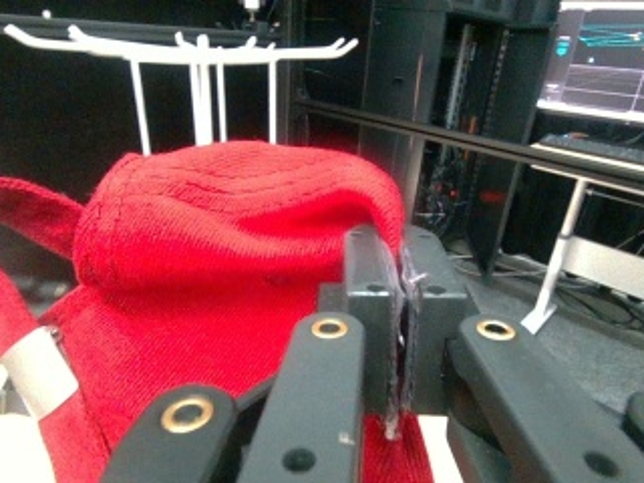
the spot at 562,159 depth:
1066mm
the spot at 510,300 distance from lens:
1937mm
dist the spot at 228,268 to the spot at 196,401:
76mm
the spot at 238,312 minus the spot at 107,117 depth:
-1122mm
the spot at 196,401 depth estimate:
59mm
